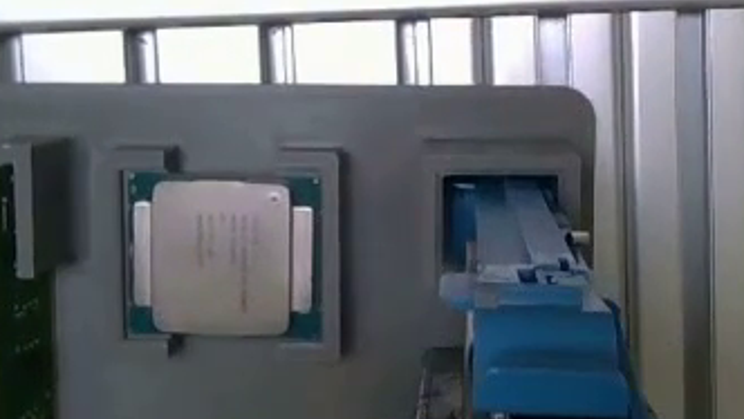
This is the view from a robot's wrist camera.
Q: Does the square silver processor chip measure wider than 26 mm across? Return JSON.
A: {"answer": true}
